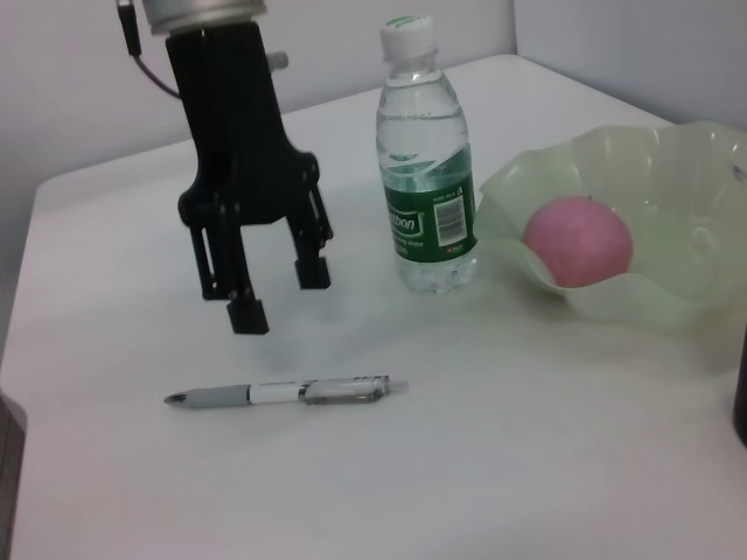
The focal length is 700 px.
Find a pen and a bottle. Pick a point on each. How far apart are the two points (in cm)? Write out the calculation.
Pen: pixel (356, 390), depth ≈ 41.0 cm
Bottle: pixel (421, 125), depth ≈ 43.0 cm
Difference across the image ≈ 16.3 cm
Depth difference = 43.0 - 41.0 = 2.0 cm
Straight-line distance = sqrt(difference across the image^2 + depth difference^2) = sqrt(16.3^2 + 2.0^2) = 16.4 cm
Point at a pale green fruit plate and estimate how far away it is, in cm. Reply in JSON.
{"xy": [672, 181], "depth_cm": 51.2}
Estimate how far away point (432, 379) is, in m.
0.418
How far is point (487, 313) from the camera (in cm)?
46.3
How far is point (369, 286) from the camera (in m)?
0.513
